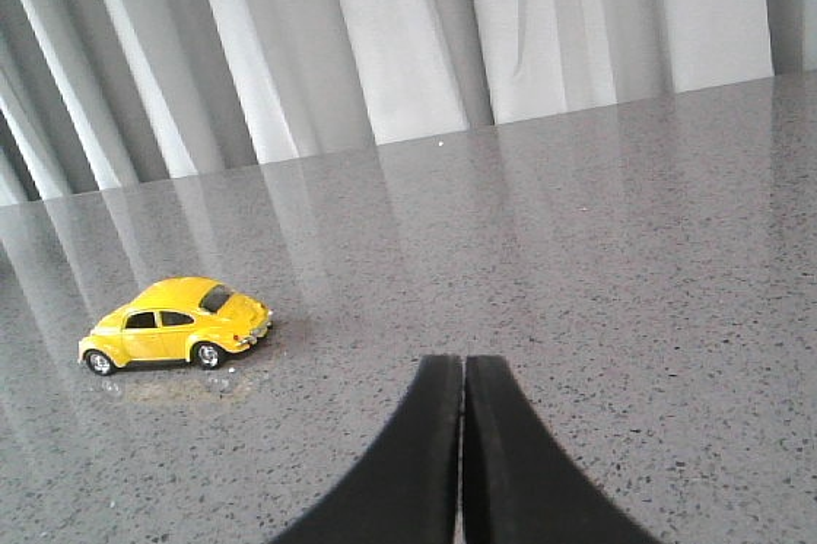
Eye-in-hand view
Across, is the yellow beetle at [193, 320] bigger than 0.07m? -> Nope
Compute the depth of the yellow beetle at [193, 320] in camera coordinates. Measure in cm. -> The depth is 39cm.
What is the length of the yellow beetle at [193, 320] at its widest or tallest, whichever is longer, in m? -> About 0.10m, I think.
